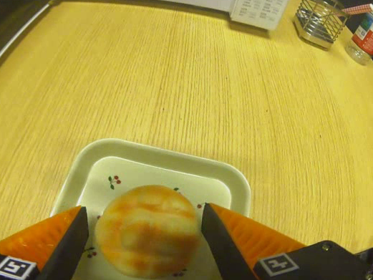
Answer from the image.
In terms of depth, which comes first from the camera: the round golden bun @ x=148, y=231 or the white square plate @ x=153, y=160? the round golden bun
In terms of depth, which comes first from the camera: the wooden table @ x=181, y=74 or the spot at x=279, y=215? the spot at x=279, y=215
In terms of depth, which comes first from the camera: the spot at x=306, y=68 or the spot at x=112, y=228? the spot at x=112, y=228
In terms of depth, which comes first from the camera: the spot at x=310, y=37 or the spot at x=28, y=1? the spot at x=28, y=1
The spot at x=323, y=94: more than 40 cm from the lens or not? no
